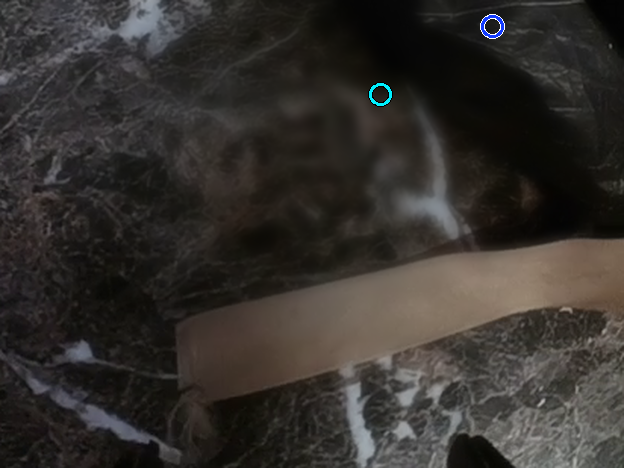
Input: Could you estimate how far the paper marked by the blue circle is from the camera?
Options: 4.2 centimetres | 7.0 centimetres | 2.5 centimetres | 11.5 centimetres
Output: 11.5 centimetres
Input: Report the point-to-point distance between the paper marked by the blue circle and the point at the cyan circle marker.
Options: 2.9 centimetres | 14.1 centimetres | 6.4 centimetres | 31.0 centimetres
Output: 6.4 centimetres
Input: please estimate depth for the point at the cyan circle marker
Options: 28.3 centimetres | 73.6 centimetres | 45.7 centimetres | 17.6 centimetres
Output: 17.6 centimetres
